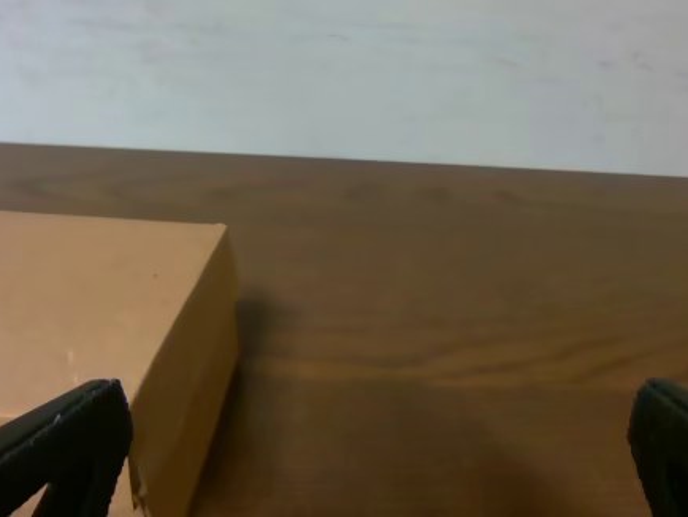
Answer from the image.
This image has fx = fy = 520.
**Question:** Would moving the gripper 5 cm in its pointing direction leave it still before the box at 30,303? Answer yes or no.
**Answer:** Yes

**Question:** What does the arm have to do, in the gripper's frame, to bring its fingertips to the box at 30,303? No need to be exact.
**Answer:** Left by 14 cm, down by 4 cm and forward by 10 cm

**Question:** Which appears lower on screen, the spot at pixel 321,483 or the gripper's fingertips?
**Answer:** The spot at pixel 321,483

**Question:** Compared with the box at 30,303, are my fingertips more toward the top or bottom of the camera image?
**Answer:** Bottom

